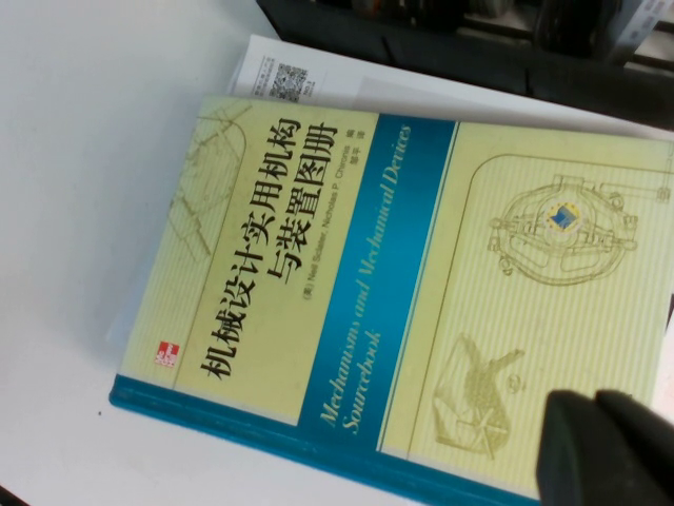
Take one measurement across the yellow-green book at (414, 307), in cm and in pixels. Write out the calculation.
Real span ≈ 26.6 cm
Opposite edges: (148, 281), (663, 333)
Span in the image = sqrt((663 - 148)^2 + (333 - 281)^2) = 518 px
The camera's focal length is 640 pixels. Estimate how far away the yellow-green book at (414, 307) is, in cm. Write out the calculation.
Depth = focal length * real span / span in the image = 640 * 26.6 / 518 = 32.9 cm
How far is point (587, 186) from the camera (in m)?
0.315
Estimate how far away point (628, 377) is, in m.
0.288
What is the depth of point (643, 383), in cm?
28.7
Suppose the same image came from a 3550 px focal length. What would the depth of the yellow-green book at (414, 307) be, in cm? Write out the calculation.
Depth = focal length * real span / span in the image = 3550 * 26.6 / 518 = 182.3 cm
